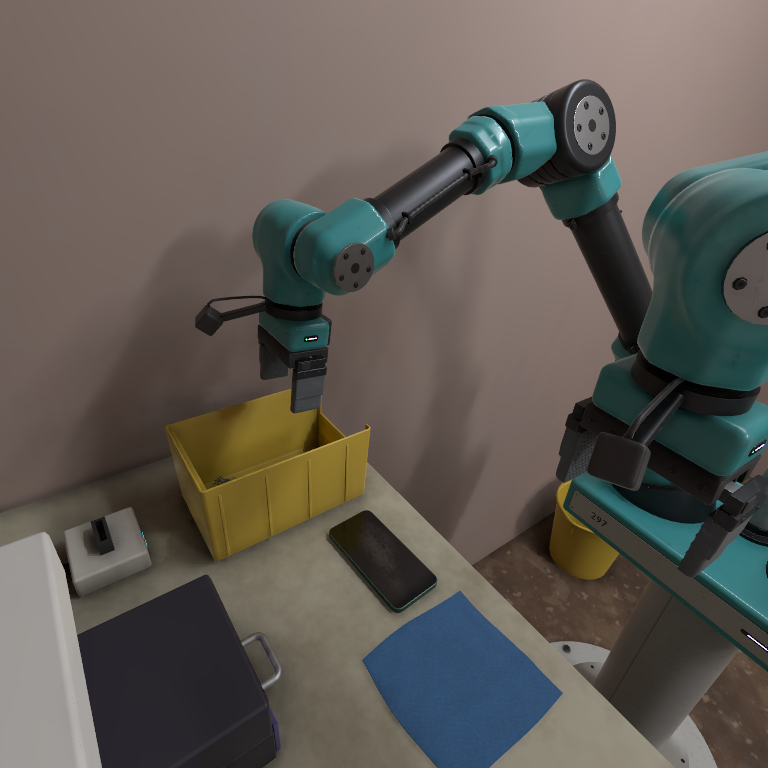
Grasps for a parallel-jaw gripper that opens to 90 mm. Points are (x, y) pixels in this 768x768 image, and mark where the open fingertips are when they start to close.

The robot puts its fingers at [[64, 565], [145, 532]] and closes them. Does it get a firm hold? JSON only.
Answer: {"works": true}

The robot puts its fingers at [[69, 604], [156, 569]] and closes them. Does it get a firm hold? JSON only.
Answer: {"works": false, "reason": "misses"}

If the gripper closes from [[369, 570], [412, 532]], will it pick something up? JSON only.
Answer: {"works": false, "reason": "finger_hits_object"}

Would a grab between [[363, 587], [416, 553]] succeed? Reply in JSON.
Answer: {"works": true}

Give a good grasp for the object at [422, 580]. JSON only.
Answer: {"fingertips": [[352, 575], [406, 542]]}

